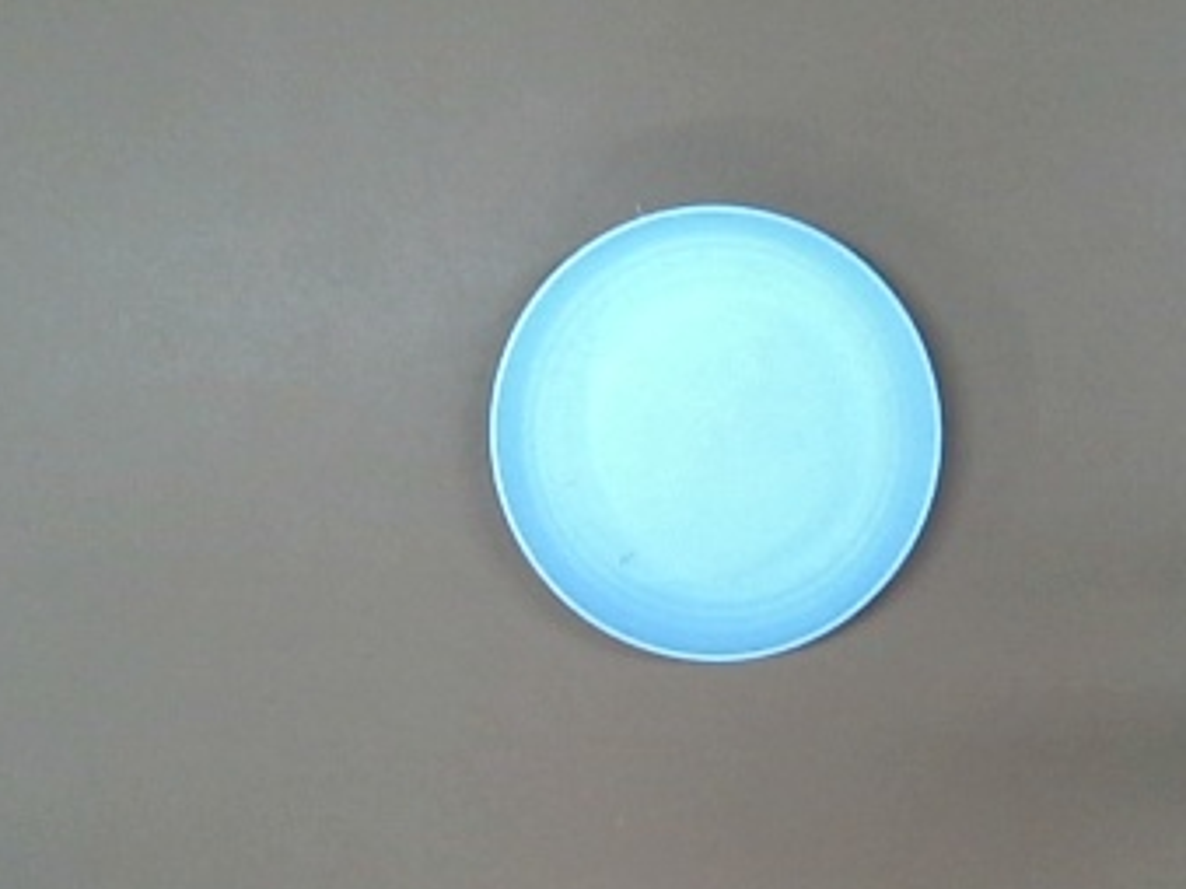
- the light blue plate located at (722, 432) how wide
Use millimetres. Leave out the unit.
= 200
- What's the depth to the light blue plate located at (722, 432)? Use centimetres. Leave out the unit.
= 61.4
